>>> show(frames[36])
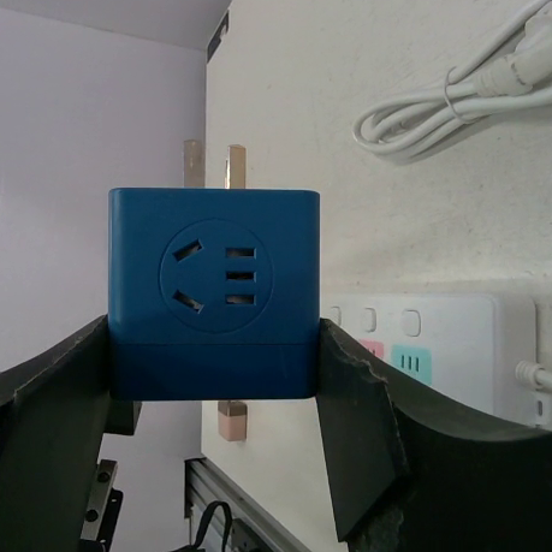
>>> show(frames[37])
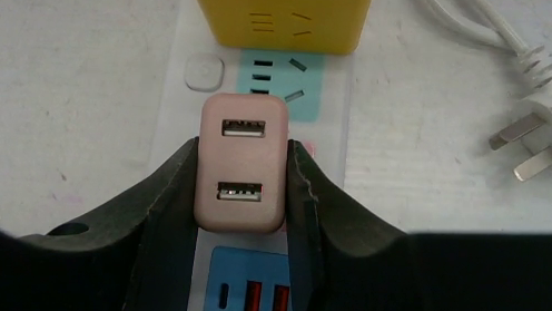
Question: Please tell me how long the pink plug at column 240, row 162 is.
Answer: About 3.8 cm.

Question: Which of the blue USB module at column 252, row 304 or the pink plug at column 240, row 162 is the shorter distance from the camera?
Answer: The pink plug.

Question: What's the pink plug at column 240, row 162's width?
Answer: About 2.4 cm.

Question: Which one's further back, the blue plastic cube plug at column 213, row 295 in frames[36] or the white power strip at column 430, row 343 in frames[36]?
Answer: The white power strip.

